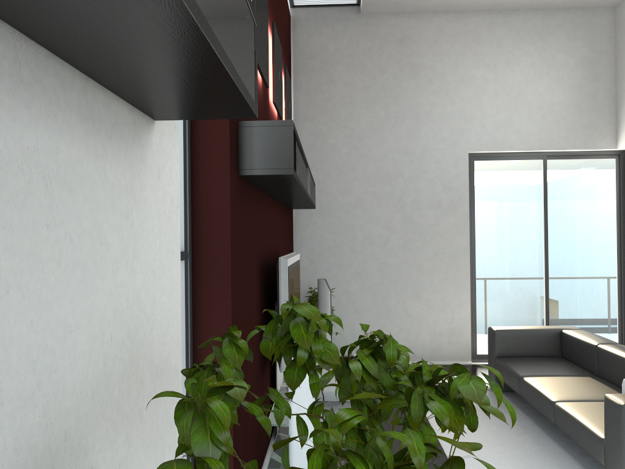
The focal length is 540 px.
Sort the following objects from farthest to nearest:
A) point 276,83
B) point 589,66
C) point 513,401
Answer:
1. point 589,66
2. point 513,401
3. point 276,83

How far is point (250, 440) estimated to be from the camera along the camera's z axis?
3.29 metres

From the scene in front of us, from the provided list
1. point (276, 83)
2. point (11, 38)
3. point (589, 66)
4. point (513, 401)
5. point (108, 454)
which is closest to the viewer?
point (11, 38)

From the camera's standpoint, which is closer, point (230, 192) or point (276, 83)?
point (230, 192)

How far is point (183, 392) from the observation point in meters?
2.62

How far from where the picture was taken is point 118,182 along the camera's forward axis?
4.32 feet

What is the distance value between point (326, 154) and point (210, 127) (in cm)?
431

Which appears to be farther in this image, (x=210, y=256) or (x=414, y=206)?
(x=414, y=206)

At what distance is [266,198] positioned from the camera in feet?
13.9

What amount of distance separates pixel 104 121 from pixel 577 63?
706 centimetres

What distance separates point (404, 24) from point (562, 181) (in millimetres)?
2866

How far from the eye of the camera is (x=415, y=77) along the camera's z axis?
6.93m

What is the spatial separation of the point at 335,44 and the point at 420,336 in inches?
153

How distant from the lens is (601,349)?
185 inches

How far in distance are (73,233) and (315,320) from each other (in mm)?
515

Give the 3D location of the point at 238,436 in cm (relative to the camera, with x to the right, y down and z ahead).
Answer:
(-39, 108, 288)

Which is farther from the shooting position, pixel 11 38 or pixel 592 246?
pixel 592 246

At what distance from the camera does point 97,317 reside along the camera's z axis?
3.91 feet

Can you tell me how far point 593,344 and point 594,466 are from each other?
1.35m

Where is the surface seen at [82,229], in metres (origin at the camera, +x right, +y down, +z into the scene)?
(-0.48, -0.01, 1.12)

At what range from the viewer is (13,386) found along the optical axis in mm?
876

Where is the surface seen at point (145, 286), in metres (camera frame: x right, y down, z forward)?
(-0.46, 0.14, 1.49)

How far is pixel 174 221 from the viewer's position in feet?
5.84
